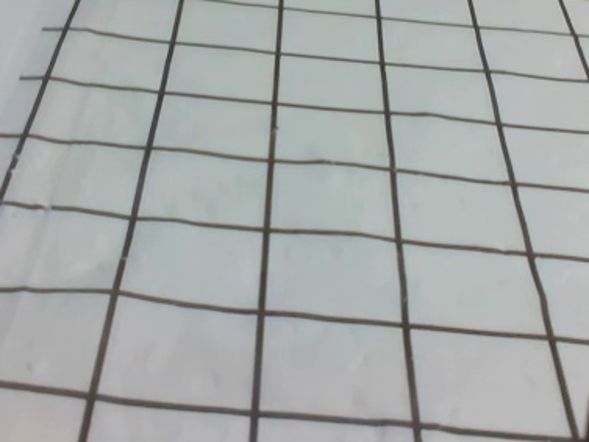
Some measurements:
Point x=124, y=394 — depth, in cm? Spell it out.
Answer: twenty-nine centimetres
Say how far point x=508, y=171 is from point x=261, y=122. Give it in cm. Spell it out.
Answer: eleven centimetres
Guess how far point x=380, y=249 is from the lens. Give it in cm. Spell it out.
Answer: thirty-six centimetres
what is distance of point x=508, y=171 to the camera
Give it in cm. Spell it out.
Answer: forty centimetres
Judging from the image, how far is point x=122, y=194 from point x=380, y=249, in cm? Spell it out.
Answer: ten centimetres
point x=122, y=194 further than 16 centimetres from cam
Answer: yes
